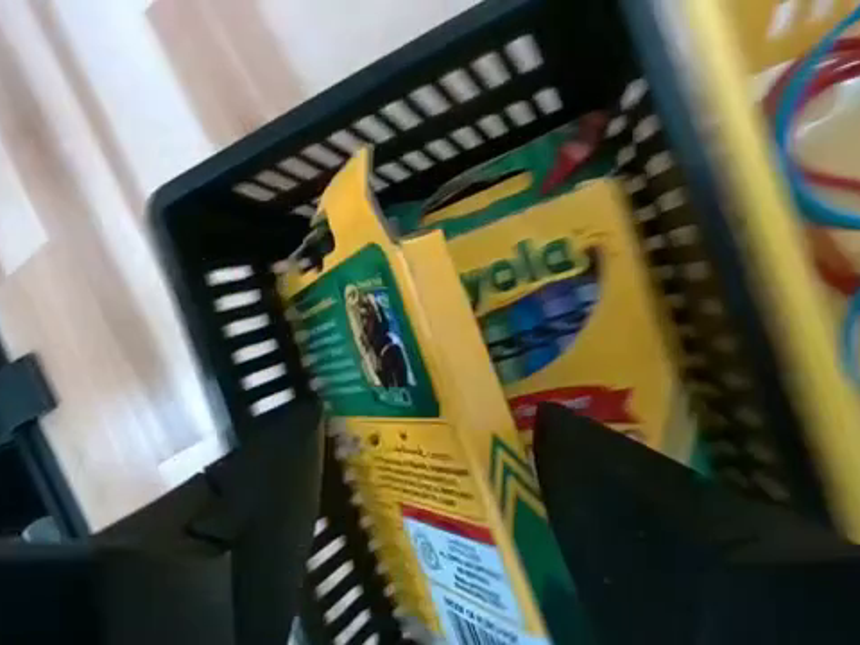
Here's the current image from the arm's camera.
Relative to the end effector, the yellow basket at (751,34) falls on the right.
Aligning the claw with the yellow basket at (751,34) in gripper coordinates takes 7.0 centimetres to the right and 7.0 centimetres up.
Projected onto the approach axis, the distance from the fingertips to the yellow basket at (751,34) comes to 4.2 centimetres.
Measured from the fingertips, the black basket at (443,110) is 6.5 centimetres away.
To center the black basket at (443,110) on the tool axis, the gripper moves 0.4 centimetres to the right and 5.5 centimetres up.
